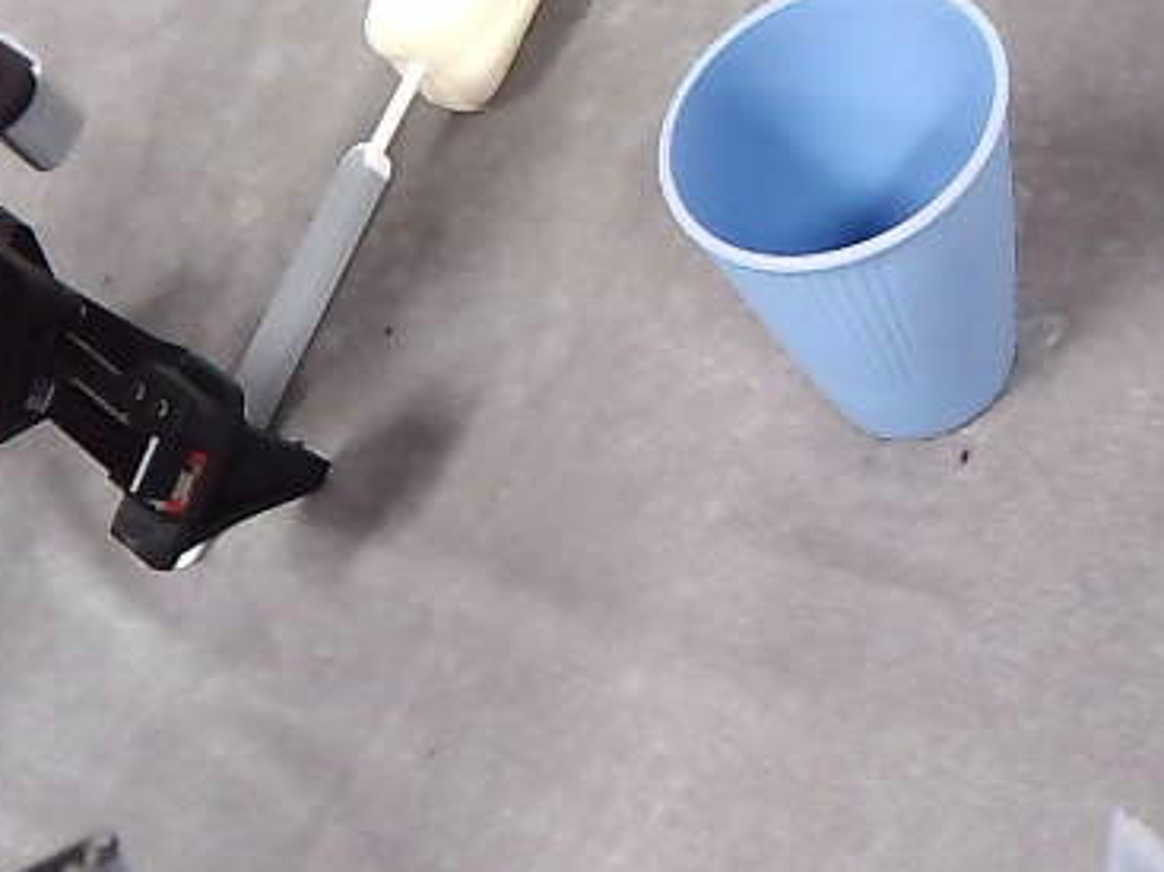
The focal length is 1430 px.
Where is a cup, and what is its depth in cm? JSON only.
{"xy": [835, 134], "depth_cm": 37.9}
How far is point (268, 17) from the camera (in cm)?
59.5
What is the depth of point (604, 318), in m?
0.47
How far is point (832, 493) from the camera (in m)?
0.41
